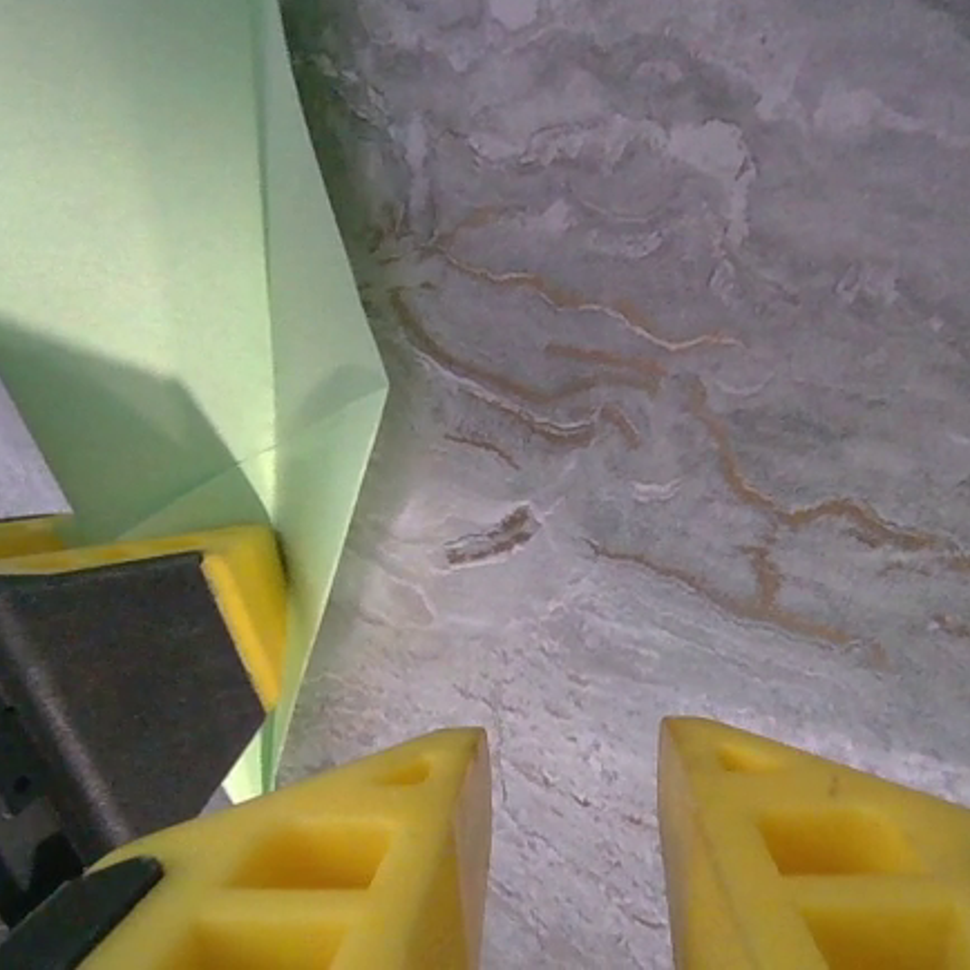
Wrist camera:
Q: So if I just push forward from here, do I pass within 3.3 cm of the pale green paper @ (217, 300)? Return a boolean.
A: False
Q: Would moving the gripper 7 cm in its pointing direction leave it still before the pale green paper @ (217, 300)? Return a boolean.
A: True
